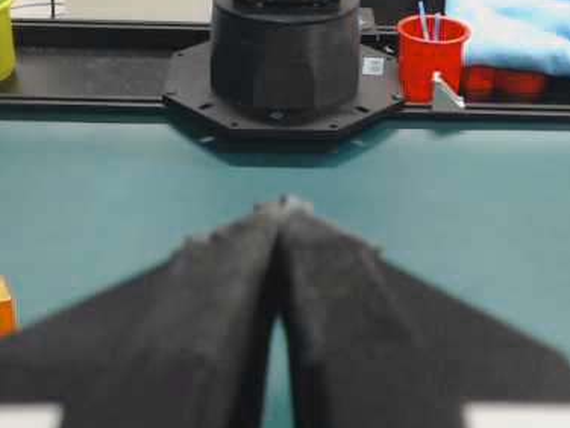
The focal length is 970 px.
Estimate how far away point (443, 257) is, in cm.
63.0
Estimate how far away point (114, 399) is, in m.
0.07
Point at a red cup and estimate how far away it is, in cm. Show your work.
Pixel: (429, 56)
Endpoints: (397, 59), (461, 59)
Span in the image = 461 - 397 = 64 px
True span ≈ 5.3 cm
Distance from the camera = focal length * true span / span in the image = 970 * 5.3 / 64 = 80.3 cm
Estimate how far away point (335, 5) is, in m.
0.73
